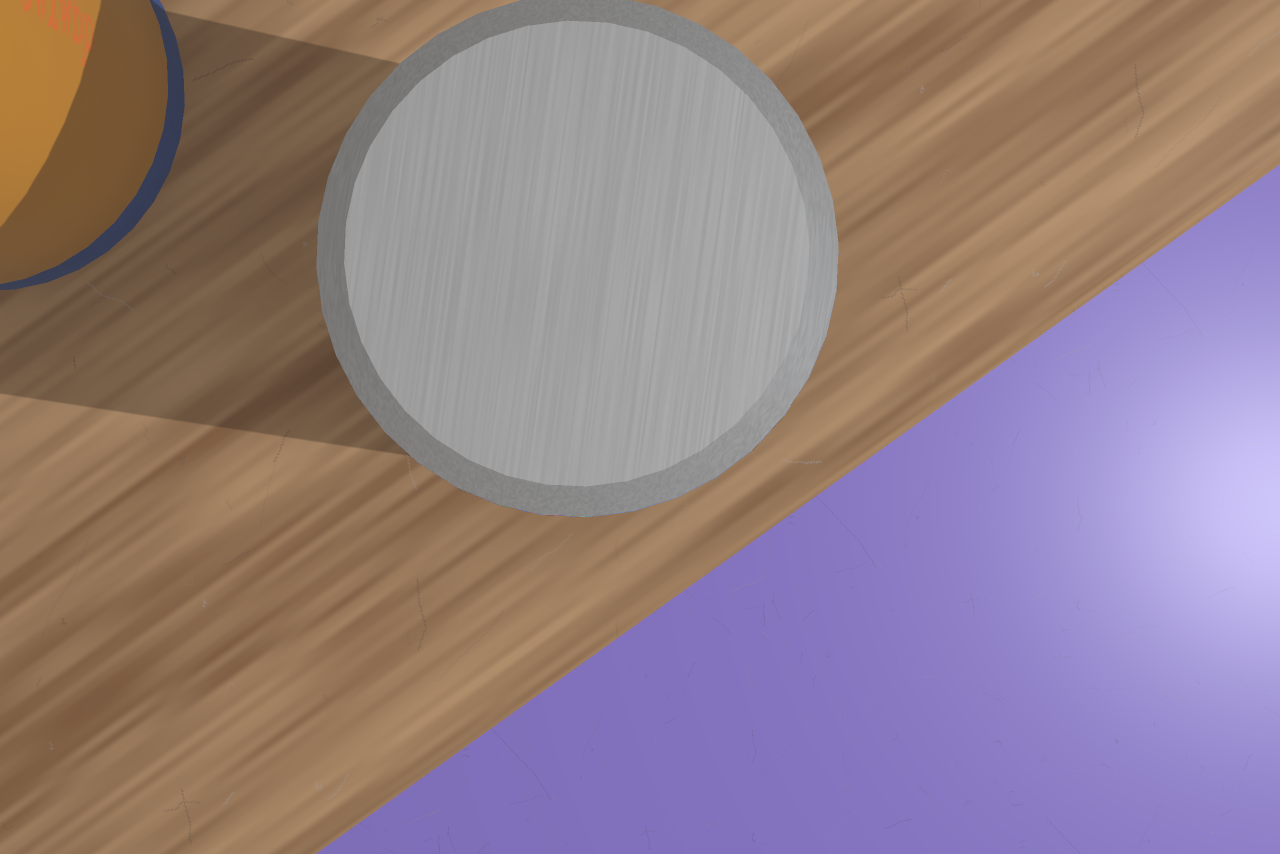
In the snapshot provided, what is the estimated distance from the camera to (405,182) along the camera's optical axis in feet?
0.922

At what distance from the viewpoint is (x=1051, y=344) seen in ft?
4.284

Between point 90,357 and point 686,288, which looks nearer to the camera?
point 686,288

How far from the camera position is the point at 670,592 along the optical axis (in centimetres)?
40.5

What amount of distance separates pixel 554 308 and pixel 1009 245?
14.5 cm

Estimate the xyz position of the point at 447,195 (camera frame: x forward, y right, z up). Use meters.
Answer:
(0.281, -0.024, 0.029)

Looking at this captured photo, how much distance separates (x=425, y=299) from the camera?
281mm

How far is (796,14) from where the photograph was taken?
40.3cm

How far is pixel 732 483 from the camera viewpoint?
0.404 metres

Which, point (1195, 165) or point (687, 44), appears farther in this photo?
point (1195, 165)

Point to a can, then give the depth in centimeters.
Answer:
[577, 256], 28.1 centimeters

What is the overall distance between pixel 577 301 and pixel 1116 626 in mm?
1073

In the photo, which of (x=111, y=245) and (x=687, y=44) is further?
(x=111, y=245)

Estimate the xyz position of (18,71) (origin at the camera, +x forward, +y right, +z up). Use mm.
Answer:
(299, -82, 47)

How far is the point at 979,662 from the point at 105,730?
0.954 metres

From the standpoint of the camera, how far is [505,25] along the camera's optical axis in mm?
282

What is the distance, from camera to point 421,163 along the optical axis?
0.922ft
